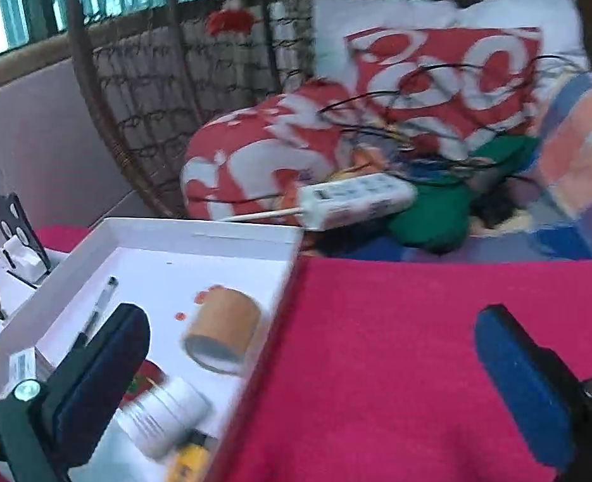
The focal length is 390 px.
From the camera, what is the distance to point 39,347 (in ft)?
1.072

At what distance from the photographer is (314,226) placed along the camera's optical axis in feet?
1.304

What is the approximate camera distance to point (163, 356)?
0.309 metres

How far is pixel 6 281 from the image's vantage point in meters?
0.415

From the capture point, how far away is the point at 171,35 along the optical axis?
549mm

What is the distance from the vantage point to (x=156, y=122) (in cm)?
51.0

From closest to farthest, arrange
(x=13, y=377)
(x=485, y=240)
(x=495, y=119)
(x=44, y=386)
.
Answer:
1. (x=44, y=386)
2. (x=13, y=377)
3. (x=485, y=240)
4. (x=495, y=119)

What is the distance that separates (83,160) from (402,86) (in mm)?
584

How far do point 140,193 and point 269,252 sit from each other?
187 millimetres

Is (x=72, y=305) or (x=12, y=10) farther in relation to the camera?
(x=12, y=10)

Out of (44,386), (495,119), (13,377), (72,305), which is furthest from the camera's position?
(495,119)

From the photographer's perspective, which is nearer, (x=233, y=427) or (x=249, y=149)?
(x=233, y=427)

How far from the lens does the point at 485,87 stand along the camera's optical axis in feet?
1.920

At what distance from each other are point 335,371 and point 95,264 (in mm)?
306

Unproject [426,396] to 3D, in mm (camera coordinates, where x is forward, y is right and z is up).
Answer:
(244, 88, -109)

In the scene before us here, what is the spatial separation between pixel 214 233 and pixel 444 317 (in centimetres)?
23.8

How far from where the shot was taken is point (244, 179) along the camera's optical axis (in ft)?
1.399

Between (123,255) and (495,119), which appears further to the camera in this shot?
(495,119)

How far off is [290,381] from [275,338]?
4.1cm

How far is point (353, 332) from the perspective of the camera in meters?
0.304

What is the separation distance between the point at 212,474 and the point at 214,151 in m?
0.349

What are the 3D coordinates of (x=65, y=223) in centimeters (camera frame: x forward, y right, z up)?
(59.2, -39.9, 1.9)

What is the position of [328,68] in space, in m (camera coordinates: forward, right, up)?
(0.700, 0.063, 0.332)
